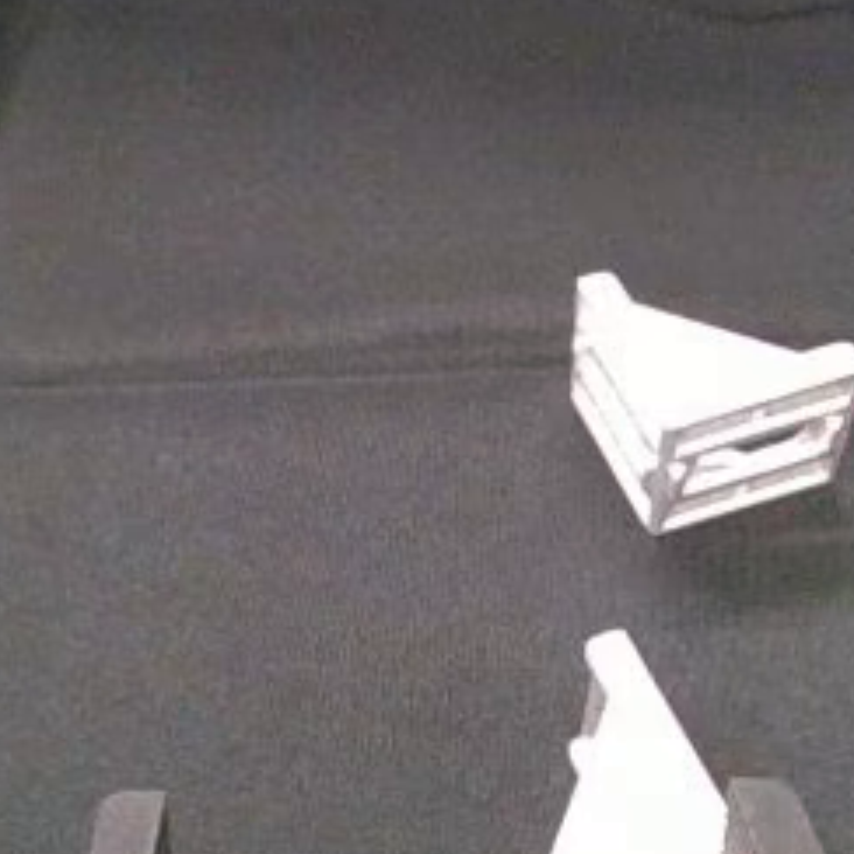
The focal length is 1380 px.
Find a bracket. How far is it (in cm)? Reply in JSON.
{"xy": [708, 418], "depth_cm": 24.1}
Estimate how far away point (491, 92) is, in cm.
36.7
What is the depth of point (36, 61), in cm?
38.7
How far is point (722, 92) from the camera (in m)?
0.361
